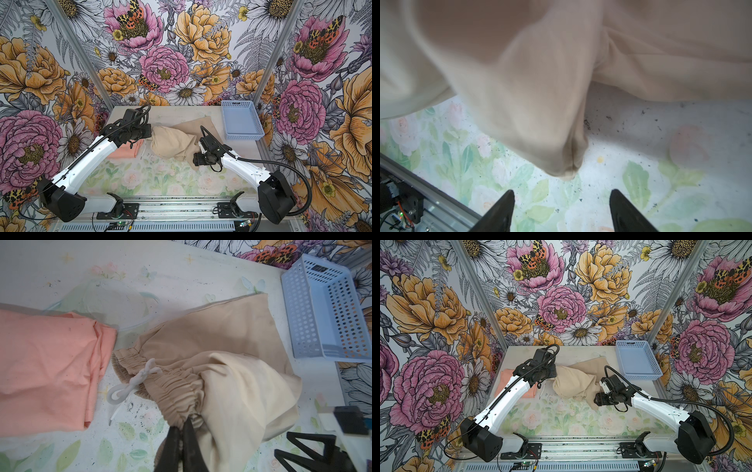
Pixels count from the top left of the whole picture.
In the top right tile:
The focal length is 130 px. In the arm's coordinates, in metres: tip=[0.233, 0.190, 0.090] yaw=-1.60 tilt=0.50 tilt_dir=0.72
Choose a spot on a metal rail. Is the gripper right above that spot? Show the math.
Metal rail: at (430, 197)
Where the gripper would land: (581, 158)
Error right in the image ≈ -0.336 m
Error up in the image ≈ -0.125 m
Image right, in the arm's axes = (cos(yaw), sin(yaw)) = (cos(-1.60), sin(-1.60)) = (-0.029, -1.000)
Image up, in the arm's axes = (-sin(yaw), cos(yaw)) = (1.000, -0.029)
Move = error right · image right + error up · image up = -0.336 · (-0.029, -1.000) + (-0.125) · (1.000, -0.029) = (-0.115, 0.340) m
Target = tip + move = (0.233, 0.190) + (-0.115, 0.340) = (0.118, 0.530) m
Distance to move = √((-0.115)² + 0.340²) = 0.359 m
Lined up (within 0.02 m)? 0.359 ≥ 0.02, so no
